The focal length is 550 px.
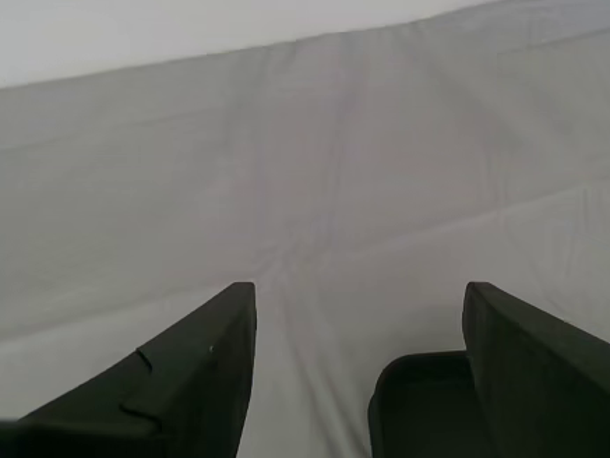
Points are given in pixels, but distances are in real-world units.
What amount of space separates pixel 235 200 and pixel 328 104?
0.124m

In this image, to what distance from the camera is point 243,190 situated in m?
0.435

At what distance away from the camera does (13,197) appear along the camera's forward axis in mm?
419

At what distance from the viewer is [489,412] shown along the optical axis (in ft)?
0.308

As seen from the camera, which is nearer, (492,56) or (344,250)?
(344,250)

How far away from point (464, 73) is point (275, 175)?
206 millimetres

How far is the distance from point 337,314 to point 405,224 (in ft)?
0.303

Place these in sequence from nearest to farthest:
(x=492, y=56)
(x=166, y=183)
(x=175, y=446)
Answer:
(x=175, y=446), (x=166, y=183), (x=492, y=56)

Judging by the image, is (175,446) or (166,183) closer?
(175,446)

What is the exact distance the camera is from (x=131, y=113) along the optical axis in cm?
46.0

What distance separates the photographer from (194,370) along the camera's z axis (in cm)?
6.9

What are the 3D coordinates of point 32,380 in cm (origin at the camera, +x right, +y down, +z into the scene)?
(-17.9, 10.0, 36.3)

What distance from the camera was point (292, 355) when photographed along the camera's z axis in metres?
0.383

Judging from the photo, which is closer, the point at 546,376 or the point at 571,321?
the point at 546,376

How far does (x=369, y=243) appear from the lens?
422 millimetres

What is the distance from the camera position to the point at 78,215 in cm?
41.6

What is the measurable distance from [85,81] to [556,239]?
1.354 feet

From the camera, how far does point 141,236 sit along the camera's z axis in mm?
412

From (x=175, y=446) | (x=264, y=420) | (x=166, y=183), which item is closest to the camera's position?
(x=175, y=446)

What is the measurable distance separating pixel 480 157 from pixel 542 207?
0.211ft

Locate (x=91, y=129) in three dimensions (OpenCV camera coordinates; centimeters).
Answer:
(-17.6, -8.2, 45.0)

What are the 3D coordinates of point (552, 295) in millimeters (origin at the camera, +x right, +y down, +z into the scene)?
(186, 50, 412)

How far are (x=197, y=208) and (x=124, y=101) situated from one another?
12.3cm
